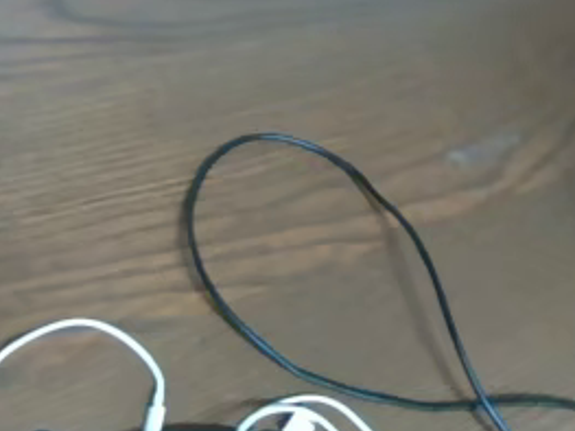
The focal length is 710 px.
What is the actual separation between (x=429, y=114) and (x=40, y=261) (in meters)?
0.34

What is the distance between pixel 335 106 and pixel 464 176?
11.5cm

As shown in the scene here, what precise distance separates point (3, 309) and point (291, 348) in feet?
0.58

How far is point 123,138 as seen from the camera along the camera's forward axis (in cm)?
46.2

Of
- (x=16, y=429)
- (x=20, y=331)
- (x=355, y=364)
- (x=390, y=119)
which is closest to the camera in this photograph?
(x=16, y=429)

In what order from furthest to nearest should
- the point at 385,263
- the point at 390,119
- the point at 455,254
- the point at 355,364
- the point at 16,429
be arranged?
the point at 390,119 → the point at 455,254 → the point at 385,263 → the point at 355,364 → the point at 16,429

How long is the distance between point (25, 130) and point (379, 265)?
10.02 inches

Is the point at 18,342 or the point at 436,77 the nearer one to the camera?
the point at 18,342

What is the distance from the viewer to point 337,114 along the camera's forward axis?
55.8cm

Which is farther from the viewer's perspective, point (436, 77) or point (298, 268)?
point (436, 77)

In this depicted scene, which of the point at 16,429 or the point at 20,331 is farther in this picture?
the point at 20,331

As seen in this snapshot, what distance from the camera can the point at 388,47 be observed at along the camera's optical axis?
62.1cm

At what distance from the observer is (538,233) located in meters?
0.59

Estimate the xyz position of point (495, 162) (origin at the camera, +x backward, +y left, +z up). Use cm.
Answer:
(-60.8, -16.2, 4.2)

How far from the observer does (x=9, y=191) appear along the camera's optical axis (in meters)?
0.41

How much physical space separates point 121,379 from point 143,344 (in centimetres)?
2.5

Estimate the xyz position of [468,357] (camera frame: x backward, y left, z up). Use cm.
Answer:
(-50.3, -11.8, -9.5)

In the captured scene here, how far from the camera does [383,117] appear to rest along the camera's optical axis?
0.58 meters

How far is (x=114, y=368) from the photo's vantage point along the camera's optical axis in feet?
1.27

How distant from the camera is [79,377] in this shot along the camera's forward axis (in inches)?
14.85

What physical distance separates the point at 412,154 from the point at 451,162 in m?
0.04

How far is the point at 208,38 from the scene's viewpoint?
0.54 m

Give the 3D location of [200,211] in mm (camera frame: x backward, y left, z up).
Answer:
(-463, 58, 3)
